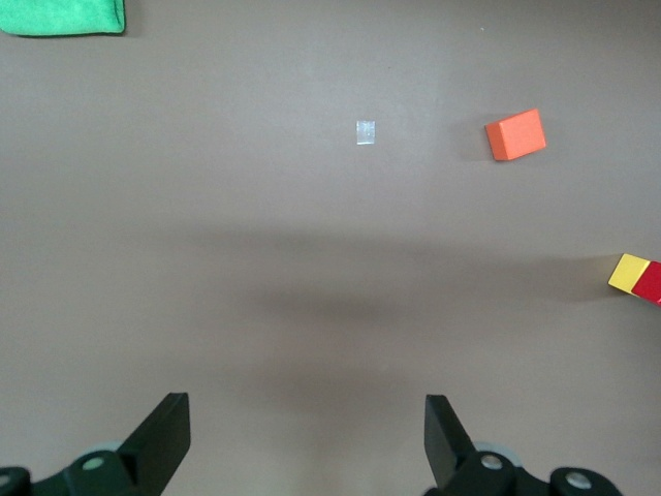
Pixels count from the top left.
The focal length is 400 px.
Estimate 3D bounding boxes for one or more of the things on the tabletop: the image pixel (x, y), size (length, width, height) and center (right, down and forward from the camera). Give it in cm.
1. orange block: [511, 137], [5.9, 5.0, 4.7], [23.5, -14.5, 51.6] cm
2. yellow block: [629, 270], [4.9, 1.1, 4.3], [41.6, 3.4, 55.4] cm

